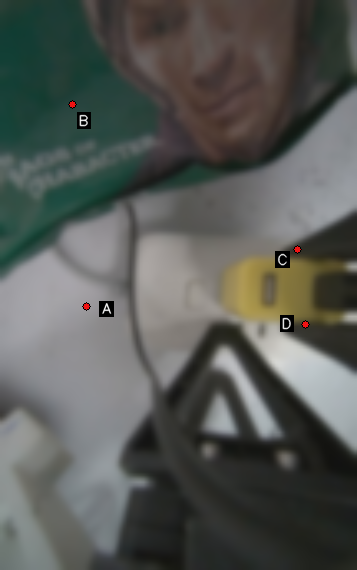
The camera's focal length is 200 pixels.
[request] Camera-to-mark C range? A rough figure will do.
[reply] 8cm from the camera.
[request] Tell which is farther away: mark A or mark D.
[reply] Mark A, it's more distant.
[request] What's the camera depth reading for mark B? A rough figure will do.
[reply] Maybe 8cm.
